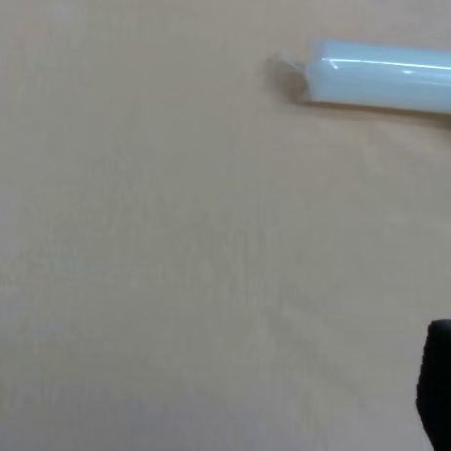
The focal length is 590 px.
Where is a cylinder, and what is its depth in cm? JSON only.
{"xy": [390, 77], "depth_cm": 45.1}
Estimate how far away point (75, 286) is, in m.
0.39
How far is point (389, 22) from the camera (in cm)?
55.0
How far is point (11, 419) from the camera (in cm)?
33.7
